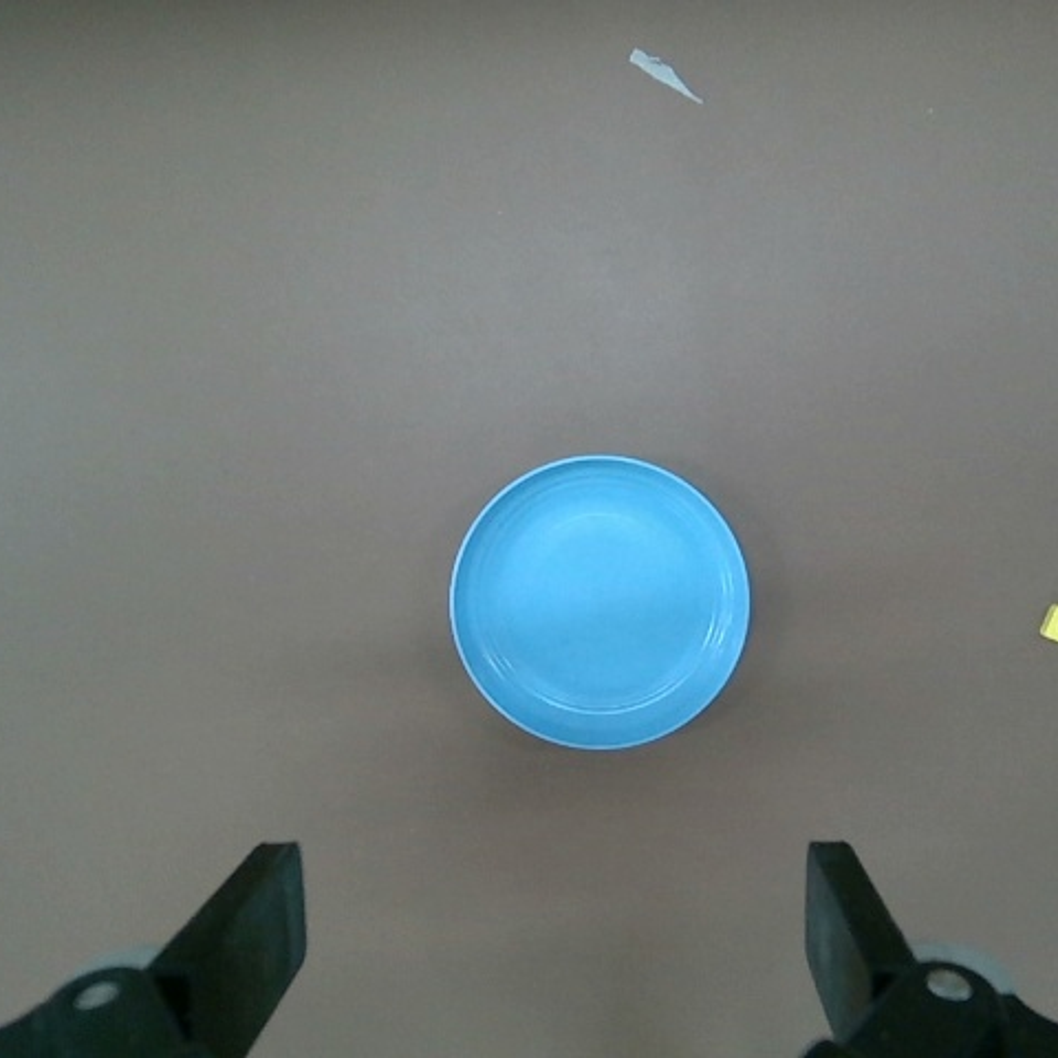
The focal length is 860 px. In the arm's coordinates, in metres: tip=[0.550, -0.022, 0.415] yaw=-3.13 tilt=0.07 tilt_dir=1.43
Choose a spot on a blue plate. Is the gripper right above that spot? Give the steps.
Blue plate: pixel (600, 594)
Going straight down, the gripper lands at: (602, 536)
Gap right in the picture ≈ -0.002 m
Gap up in the picture ≈ -0.040 m
Picture right, in the arm's axes = (cos(yaw), sin(yaw)) = (cos(-3.13), sin(-3.13)) = (-1.000, -0.012)
Picture up, in the arm's axes = (-sin(yaw), cos(yaw)) = (0.012, -1.000)
Move = gap right × picture right + gap up × picture up = -0.002 × (-1.000, -0.012) + (-0.040) × (0.012, -1.000) = (0.002, 0.040) m
Goal = tip + move = (0.550, -0.022) + (0.002, 0.040) = (0.552, 0.018) m
Length of the move = √(0.002² + 0.040²) = 0.040 m
Lined up (within 0.02 m)? 0.040 ≥ 0.02, so no
